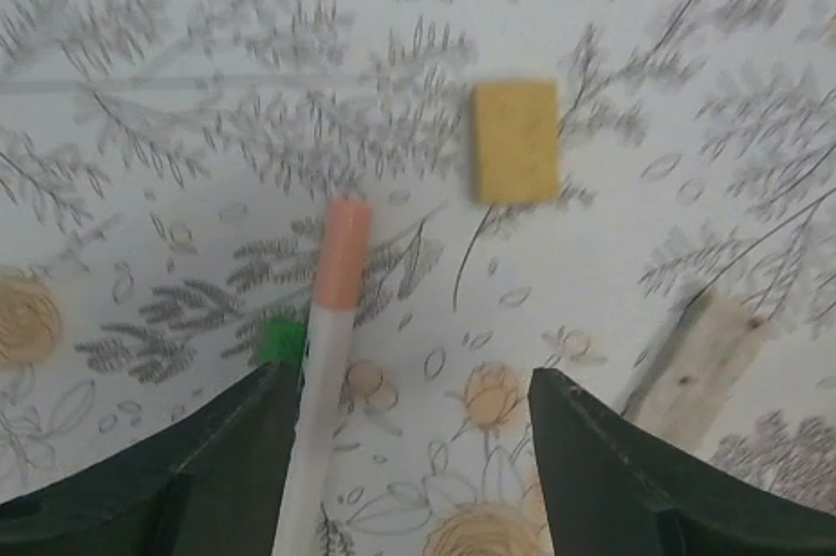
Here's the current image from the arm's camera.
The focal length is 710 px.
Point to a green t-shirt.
I don't see any green t-shirt in this image.

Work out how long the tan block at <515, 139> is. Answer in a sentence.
I'd guess 33 mm.

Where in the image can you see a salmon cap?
<342, 255>

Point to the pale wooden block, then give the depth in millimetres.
<703, 367>, 201 mm

